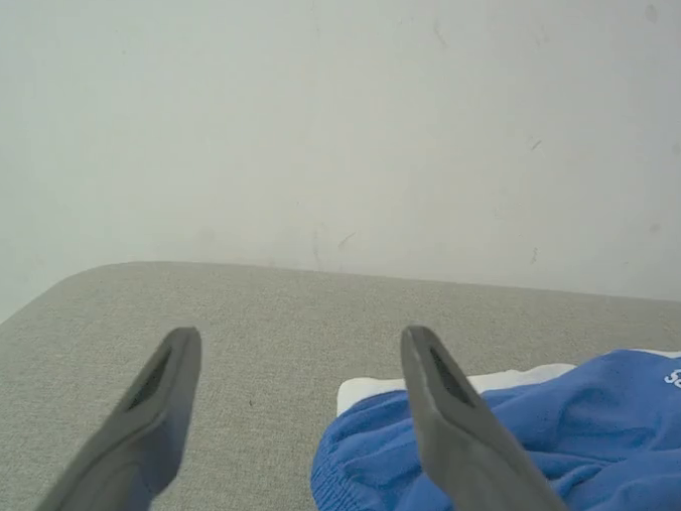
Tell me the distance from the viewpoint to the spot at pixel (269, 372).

33.7cm

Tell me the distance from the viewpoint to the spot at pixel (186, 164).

62.0cm

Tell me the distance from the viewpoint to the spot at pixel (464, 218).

60.8cm

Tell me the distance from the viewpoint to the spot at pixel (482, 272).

63.3cm

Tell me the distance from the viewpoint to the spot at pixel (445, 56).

54.3cm

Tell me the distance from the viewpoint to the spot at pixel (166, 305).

43.5cm

